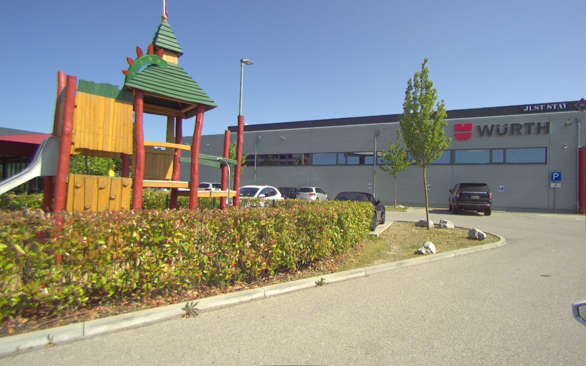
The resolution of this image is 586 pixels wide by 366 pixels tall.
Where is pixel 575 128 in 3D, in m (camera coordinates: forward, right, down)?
(20.63, 19.21, -3.76)

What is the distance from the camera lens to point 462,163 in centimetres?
2341

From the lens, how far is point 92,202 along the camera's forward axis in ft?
18.5

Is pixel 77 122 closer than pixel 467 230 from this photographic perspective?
Yes

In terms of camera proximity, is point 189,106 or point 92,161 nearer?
point 189,106

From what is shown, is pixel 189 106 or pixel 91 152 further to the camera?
pixel 189 106

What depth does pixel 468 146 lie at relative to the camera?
23277 mm

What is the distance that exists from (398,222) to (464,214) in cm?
661

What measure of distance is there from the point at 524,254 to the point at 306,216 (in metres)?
5.51

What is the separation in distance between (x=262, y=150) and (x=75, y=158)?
21.3 metres

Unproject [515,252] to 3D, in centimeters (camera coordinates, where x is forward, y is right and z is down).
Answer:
(708, 519, 154)

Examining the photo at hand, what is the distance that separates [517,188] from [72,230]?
26.2 m

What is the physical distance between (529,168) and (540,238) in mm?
15904

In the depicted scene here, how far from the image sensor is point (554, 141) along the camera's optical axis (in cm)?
2117

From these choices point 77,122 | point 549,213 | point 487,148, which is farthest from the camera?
point 487,148

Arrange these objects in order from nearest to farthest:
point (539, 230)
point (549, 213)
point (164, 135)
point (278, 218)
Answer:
point (278, 218) < point (164, 135) < point (539, 230) < point (549, 213)

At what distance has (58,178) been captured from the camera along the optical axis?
5.32 m

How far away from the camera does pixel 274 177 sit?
30027 millimetres

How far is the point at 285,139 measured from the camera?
29582 millimetres

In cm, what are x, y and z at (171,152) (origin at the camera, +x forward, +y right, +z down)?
(780, -322, -81)

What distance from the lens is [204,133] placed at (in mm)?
33518

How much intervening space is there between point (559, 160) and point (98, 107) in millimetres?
26987

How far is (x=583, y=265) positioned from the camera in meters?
6.01
